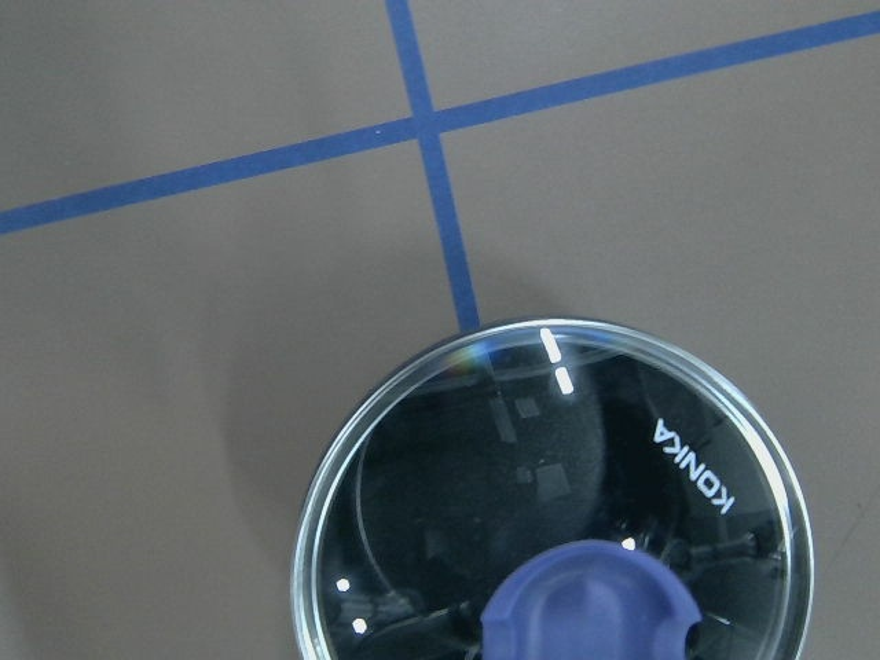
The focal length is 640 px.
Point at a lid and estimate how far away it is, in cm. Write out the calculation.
Pixel: (527, 439)
Edges: (310, 489), (798, 489)
Apparent span = 798 - 310 = 488 px
Real span: about 16.6 cm
Distance from the camera = focal length * real span / apparent span = 640 * 16.6 / 488 = 21.8 cm
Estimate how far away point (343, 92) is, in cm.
29.1
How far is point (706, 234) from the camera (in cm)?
29.9
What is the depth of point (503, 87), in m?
0.293
